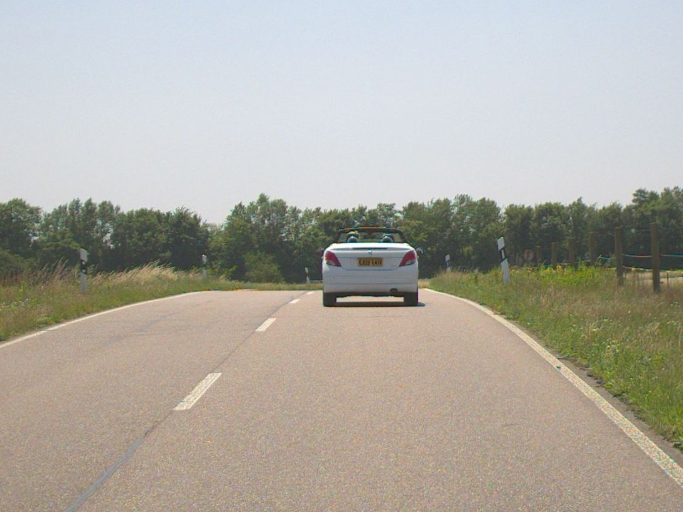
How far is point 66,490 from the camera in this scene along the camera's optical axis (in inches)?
448

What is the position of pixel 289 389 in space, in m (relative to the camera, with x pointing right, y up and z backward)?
(-0.43, -1.08, -17.53)

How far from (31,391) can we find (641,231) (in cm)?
2293

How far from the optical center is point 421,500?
35.9 ft

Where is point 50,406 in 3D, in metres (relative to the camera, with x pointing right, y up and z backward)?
(-2.20, -1.13, -16.38)

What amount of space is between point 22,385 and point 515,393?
14.3ft

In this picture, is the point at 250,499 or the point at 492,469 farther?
the point at 492,469

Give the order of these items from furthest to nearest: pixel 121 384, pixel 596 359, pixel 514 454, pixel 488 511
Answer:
1. pixel 596 359
2. pixel 121 384
3. pixel 514 454
4. pixel 488 511

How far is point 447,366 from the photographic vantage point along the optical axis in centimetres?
1989

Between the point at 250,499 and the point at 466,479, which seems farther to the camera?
the point at 466,479

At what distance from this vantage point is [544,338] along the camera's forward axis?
24.3 m

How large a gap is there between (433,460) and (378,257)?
2375 centimetres

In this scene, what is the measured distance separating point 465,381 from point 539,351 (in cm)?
387

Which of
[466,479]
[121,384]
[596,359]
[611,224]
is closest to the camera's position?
[466,479]

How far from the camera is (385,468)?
40.2ft

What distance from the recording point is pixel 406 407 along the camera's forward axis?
630 inches

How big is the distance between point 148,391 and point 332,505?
6900 millimetres

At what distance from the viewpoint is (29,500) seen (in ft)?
35.8

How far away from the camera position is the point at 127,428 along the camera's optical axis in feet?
47.8

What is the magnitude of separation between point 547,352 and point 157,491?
10807 millimetres

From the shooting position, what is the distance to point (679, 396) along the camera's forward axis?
15358mm

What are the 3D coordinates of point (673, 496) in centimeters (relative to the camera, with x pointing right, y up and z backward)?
(172, -124, -1110)

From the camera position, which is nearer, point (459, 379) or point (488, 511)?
point (488, 511)
